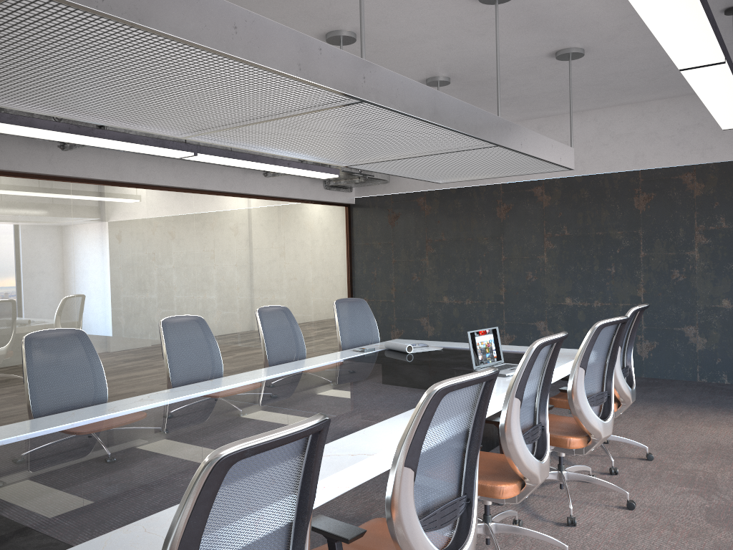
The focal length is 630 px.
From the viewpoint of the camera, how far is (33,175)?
6.06 metres

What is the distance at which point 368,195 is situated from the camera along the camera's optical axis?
1004cm

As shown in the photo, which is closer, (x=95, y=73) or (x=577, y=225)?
(x=95, y=73)

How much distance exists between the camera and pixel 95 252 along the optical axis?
661 cm

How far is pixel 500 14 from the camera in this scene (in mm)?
4782

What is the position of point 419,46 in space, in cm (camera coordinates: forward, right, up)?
(546, 46, 196)

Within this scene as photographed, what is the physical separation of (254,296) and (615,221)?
474 centimetres

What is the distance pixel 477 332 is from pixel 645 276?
4.30 meters

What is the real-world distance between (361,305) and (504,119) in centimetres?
250

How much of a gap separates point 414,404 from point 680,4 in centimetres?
220

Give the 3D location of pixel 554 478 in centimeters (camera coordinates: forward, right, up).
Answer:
(397, 117, -127)

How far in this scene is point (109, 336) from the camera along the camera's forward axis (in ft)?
22.1

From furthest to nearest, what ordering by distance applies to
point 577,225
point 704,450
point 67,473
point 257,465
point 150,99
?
point 577,225, point 704,450, point 150,99, point 67,473, point 257,465

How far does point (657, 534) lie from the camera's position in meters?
3.45

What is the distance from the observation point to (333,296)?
32.5 feet

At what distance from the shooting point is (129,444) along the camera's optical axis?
2805 millimetres

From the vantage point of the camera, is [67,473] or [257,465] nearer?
[257,465]

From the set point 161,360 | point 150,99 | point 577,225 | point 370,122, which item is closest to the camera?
point 150,99

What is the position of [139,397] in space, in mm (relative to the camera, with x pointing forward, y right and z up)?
(3798, -1355, -730)

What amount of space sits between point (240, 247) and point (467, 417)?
21.0ft

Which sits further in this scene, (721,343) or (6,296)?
(721,343)

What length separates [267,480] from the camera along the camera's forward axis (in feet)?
5.16

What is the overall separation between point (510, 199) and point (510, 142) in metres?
4.31
